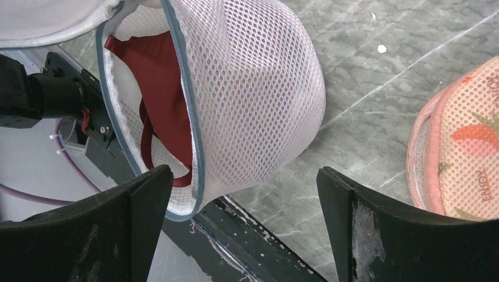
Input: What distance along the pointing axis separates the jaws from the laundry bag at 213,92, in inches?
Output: 1.2
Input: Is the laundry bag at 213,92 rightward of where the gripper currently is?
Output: no
